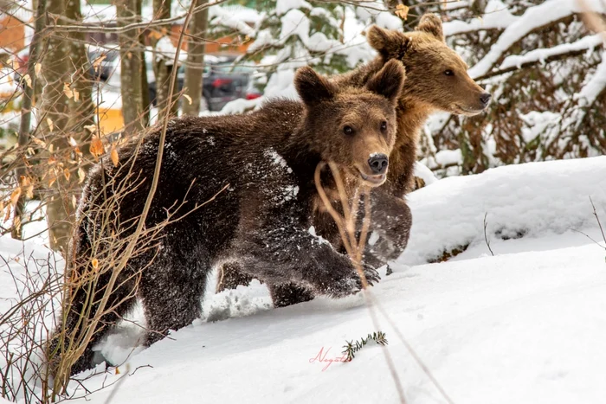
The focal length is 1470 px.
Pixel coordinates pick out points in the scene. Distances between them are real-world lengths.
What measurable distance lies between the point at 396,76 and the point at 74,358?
4.16 m

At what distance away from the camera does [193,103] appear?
20047mm

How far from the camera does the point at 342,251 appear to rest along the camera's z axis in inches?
469

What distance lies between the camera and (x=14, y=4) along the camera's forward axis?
930 centimetres

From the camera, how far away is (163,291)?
415 inches

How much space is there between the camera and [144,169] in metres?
10.4

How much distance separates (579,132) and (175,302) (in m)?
8.13

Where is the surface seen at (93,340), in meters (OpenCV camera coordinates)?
(-1.46, 0.96, 10.20)

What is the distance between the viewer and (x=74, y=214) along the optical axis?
857 centimetres

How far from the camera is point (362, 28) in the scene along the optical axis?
22.2 m

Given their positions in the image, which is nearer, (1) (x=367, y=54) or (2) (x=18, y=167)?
(2) (x=18, y=167)

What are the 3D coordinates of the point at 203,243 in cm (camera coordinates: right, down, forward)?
(-73, 31, 1078)

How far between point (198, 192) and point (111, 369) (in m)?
1.94

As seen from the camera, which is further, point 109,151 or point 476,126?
point 476,126

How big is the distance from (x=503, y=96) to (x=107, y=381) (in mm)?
11061

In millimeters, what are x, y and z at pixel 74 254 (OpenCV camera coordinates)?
(-1264, 291, 8102)

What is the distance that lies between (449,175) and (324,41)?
155 inches

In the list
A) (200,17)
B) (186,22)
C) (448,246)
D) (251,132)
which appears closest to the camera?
(186,22)

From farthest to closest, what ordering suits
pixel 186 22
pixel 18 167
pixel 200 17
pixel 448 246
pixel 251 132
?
pixel 200 17
pixel 448 246
pixel 251 132
pixel 18 167
pixel 186 22

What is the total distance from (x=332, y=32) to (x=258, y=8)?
1.35 metres

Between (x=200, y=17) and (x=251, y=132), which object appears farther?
(x=200, y=17)

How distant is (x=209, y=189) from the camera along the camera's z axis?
35.1ft

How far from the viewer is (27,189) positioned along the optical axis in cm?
851
